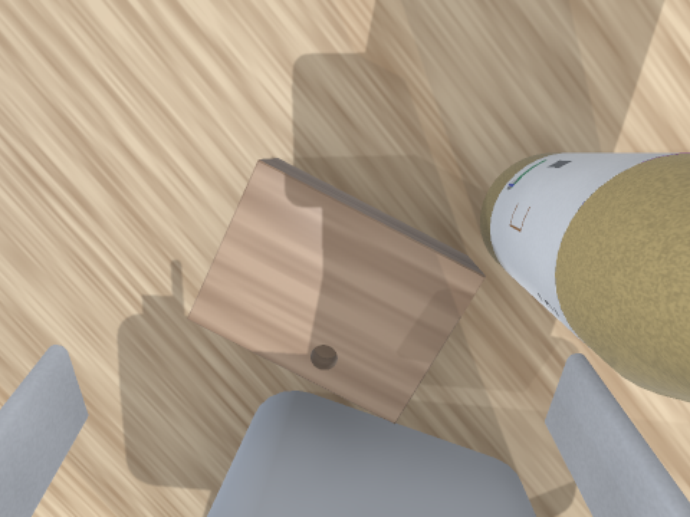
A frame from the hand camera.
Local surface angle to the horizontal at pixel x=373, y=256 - 0 degrees
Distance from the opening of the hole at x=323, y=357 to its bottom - 9 millimetres
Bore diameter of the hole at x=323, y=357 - 8 millimetres
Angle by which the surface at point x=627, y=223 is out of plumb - 20 degrees
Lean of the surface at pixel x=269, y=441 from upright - 0 degrees
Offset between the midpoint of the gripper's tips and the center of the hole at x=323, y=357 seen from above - 12 millimetres
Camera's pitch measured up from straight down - 13 degrees
